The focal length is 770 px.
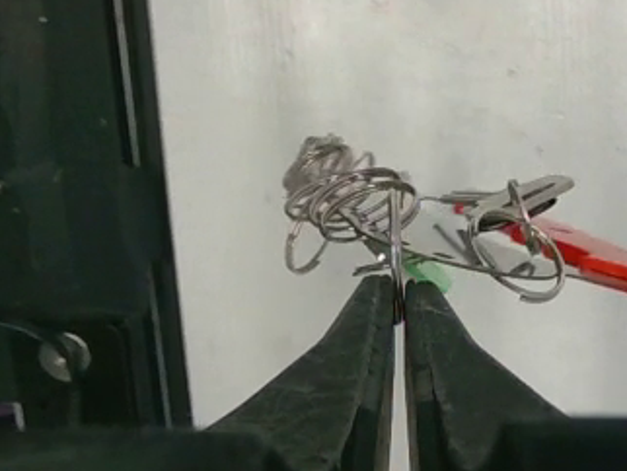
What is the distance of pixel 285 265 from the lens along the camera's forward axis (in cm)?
44.2

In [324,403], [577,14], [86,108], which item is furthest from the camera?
[86,108]

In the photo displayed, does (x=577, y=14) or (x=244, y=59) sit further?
(x=244, y=59)

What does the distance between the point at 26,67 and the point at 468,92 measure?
0.244m

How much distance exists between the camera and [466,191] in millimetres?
405

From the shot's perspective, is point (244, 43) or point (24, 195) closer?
point (244, 43)

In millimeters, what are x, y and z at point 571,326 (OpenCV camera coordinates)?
(145, 51, 418)

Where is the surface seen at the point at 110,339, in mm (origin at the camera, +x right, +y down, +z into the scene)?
(-116, 60, 467)

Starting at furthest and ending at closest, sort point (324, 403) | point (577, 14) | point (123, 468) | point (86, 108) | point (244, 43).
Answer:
point (86, 108), point (244, 43), point (577, 14), point (324, 403), point (123, 468)

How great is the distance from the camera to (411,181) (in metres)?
0.415

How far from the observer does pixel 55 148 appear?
17.77 inches

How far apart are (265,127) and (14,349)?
20.4 centimetres

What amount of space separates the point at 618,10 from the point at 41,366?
384 millimetres

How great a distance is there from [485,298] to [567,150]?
0.308 feet

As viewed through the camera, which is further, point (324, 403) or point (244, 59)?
point (244, 59)

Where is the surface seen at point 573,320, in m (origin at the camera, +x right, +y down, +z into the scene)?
(0.145, 0.047, 0.417)

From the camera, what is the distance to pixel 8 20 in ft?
1.434

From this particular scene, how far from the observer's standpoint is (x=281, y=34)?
16.14 inches

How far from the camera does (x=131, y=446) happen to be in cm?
3.5

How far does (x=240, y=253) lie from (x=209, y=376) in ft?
0.258

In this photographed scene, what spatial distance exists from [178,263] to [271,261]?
5.4 centimetres

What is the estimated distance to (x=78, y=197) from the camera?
45.6 cm

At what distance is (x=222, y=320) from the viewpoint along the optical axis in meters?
0.457
